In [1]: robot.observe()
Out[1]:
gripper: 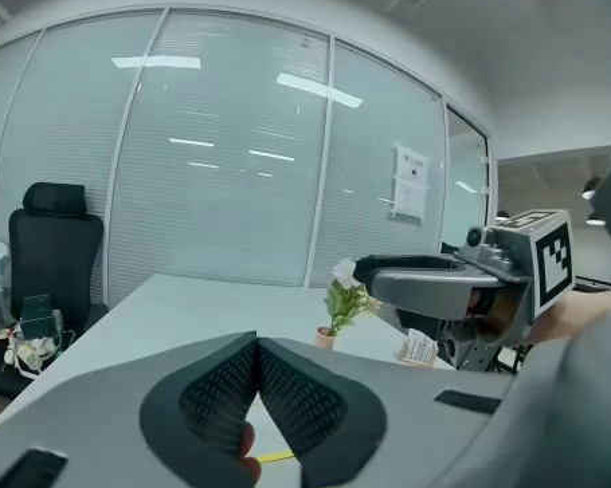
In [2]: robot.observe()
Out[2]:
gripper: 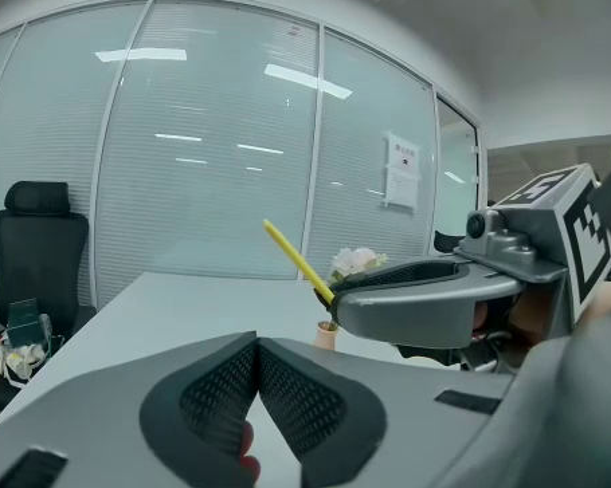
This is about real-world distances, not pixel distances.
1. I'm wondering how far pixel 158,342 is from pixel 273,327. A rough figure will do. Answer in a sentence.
The distance separating pixel 273,327 and pixel 158,342 is roughly 0.32 m.
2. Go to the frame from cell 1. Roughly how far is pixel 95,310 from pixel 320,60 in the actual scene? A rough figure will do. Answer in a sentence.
The estimated distance from pixel 320,60 to pixel 95,310 is 1.78 m.
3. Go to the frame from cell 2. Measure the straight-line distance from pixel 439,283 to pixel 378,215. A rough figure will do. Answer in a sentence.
distance from pixel 439,283 to pixel 378,215 is roughly 1.28 m
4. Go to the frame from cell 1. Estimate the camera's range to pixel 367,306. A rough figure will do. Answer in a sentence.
Looking through the camera, pixel 367,306 is about 0.36 m away.
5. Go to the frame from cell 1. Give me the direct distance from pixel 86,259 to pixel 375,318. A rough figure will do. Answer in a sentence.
The actual distance between pixel 86,259 and pixel 375,318 is close to 1.38 m.
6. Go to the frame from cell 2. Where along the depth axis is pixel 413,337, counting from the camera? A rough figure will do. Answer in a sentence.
The depth at pixel 413,337 is 0.10 m.
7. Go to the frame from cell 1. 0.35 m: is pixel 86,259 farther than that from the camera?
yes
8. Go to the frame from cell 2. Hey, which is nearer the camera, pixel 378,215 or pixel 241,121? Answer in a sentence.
Comparing how far pixel 378,215 and pixel 241,121 are from the camera, the nearer is pixel 241,121.
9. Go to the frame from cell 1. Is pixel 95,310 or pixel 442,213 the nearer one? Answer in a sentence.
Out of pixel 95,310 and pixel 442,213, closest to the camera is pixel 95,310.
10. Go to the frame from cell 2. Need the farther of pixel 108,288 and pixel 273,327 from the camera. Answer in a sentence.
Ranking pixel 108,288 and pixel 273,327 by depth, the farther comes out as pixel 108,288.
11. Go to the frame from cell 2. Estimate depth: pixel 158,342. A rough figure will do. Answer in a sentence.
The depth at pixel 158,342 is 0.38 m.
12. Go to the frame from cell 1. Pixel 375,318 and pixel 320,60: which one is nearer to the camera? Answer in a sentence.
Between pixel 375,318 and pixel 320,60, the one that comes first in depth is pixel 375,318.
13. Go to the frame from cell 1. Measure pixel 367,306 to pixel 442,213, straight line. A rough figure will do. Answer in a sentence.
A straight line from pixel 367,306 to pixel 442,213 would be 1.57 m long.
